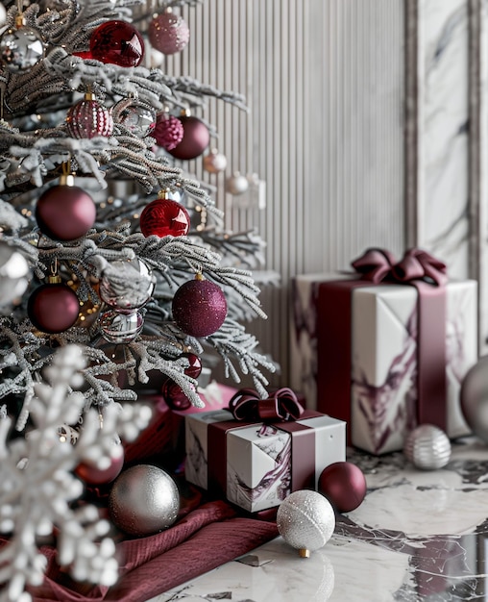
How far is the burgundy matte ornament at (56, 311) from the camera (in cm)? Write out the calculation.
Opposite edges: (27, 308), (79, 308)
Actual size ~ 6.4 cm
Apparent size = 79 - 27 = 52 px
Focal length ~ 720 px
Depth = focal length * actual size / apparent size = 720 * 6.4 / 52 = 88.6 cm
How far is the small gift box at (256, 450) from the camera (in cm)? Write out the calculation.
Opposite edges: (185, 450), (345, 450)
Actual size ~ 26.1 cm
Apparent size = 345 - 185 = 160 px
Depth = focal length * actual size / apparent size = 720 * 26.1 / 160 = 117.5 cm
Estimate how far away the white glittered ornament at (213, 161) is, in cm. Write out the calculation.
Opposite edges: (214, 148), (214, 174)
Actual size ~ 5.3 cm
Apparent size = 174 - 148 = 26 px
Depth = focal length * actual size / apparent size = 720 * 5.3 / 26 = 146.8 cm
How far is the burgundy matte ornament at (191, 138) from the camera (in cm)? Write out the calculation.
Opposite edges: (195, 116), (181, 160)
Actual size ~ 7.8 cm
Apparent size = sqrt((195 - 181)**2 + (160 - 116)**2) = 46 px
Depth = focal length * actual size / apparent size = 720 * 7.8 / 46 = 122.1 cm
